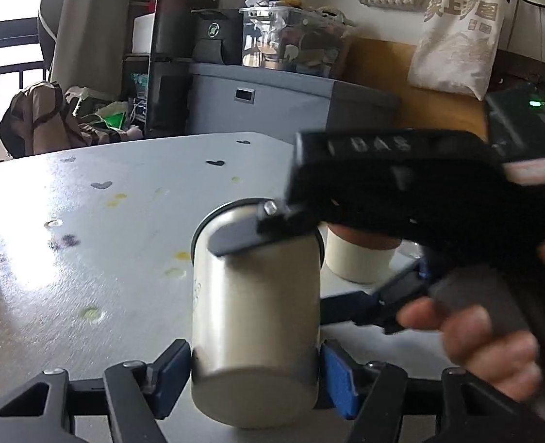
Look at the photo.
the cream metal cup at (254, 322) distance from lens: 0.127 metres
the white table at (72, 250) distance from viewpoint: 0.277 metres
